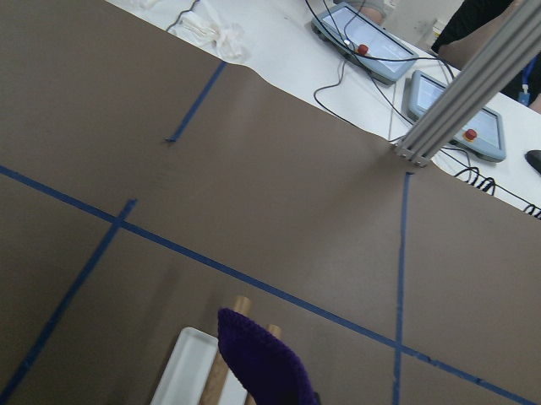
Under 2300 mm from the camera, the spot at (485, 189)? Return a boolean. true
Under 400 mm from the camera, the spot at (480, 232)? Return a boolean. false
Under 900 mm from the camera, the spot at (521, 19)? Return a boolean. true
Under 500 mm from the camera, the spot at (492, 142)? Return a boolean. false
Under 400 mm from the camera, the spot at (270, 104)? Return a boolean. false
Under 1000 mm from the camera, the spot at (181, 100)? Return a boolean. true
